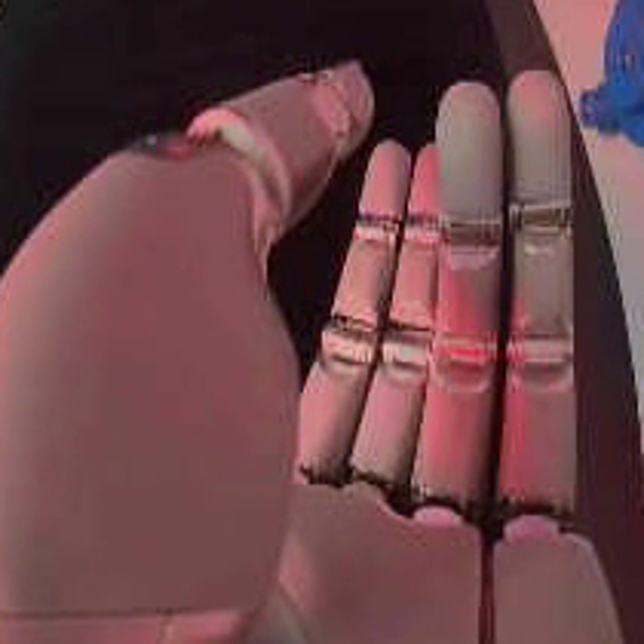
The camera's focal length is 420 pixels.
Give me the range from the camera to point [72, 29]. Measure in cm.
About 102.6 centimetres.
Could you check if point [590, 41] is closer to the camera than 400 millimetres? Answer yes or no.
Yes.
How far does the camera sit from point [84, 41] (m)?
About 0.997 metres.
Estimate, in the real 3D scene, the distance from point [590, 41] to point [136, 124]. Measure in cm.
About 95.9 centimetres.
